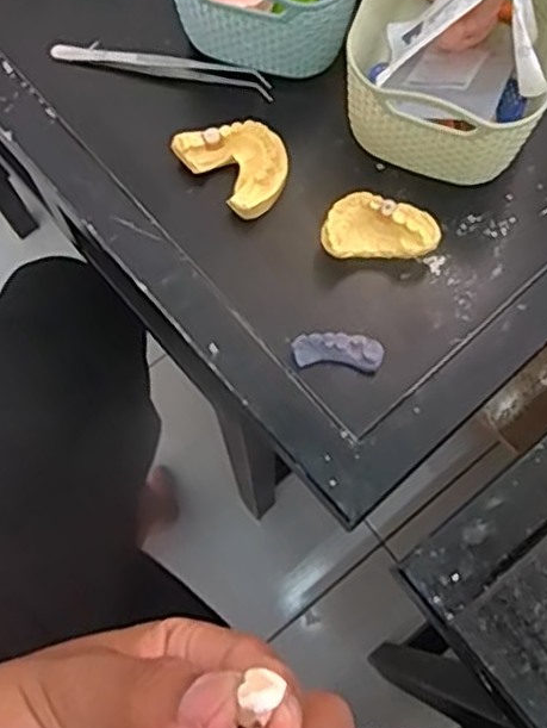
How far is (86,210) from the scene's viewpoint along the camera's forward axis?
0.489 meters

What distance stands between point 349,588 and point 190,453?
0.283 metres

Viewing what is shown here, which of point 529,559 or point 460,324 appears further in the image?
point 460,324

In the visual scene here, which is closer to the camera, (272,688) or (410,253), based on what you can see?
(272,688)

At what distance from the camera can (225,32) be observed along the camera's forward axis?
477mm

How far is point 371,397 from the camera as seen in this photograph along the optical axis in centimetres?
46.0

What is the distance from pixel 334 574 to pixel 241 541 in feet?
0.440

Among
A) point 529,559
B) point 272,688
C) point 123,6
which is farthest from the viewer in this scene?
point 123,6

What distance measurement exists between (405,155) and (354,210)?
1.84 inches

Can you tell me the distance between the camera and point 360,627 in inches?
41.69

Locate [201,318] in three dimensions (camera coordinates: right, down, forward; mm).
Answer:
(-41, -26, 469)

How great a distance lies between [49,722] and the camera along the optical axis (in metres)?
0.207

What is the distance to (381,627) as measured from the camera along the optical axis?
1057 mm

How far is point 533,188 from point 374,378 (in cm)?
16.2

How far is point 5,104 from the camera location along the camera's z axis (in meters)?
0.510

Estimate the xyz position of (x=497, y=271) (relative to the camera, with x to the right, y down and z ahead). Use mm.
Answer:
(136, -56, 478)

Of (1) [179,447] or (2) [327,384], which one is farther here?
(1) [179,447]

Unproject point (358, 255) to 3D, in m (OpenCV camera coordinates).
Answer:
(0.049, -0.063, 0.464)

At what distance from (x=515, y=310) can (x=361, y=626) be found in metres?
0.697

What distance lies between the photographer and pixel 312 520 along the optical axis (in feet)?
3.628

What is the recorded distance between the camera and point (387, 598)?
1.061m

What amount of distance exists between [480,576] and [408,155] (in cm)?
24.0

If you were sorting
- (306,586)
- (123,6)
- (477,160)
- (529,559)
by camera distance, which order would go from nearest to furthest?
(529,559), (477,160), (123,6), (306,586)
